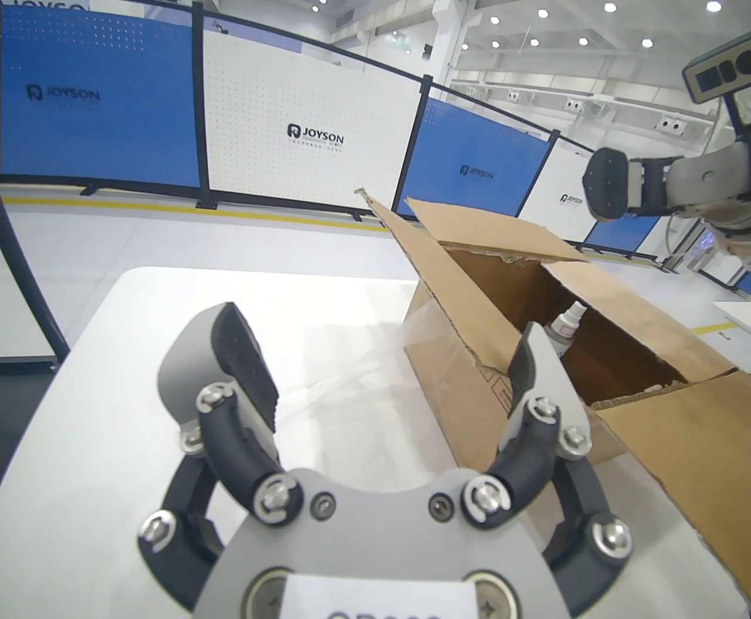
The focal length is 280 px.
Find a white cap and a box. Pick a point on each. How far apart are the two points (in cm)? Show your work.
White cap: at (564, 325), depth ≈ 34.7 cm
Box: at (658, 394), depth ≈ 20.5 cm
Gap across the image ≈ 4.8 cm
Depth gap = 34.7 - 20.5 = 14.2 cm
Total distance = sqrt(gap across the image^2 + depth gap^2) = sqrt(4.8^2 + 14.2^2) = 15.0 cm
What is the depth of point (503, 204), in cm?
295.8
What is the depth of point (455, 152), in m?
2.418
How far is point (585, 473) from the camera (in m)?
0.075
